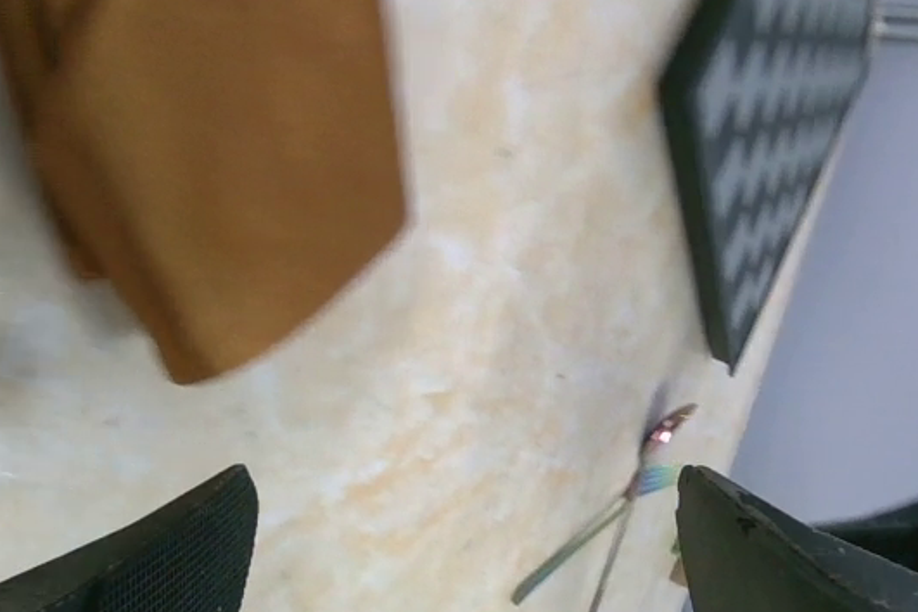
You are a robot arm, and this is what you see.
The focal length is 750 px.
Stitching this image onto the left end of a panorama, would the cloth at (197, 82) sit nearer the stitch line than the far edge?
(a) yes
(b) no
Answer: (b) no
If I poke the cloth at (197, 82) on its left side, will it slide toward the centre of the photo?
(a) no
(b) yes
Answer: (b) yes
If this photo were printed and then turned round through a half circle, which side would the black-and-grey checkered board at (768, 68) be on, left or right?
(a) right
(b) left
Answer: (b) left
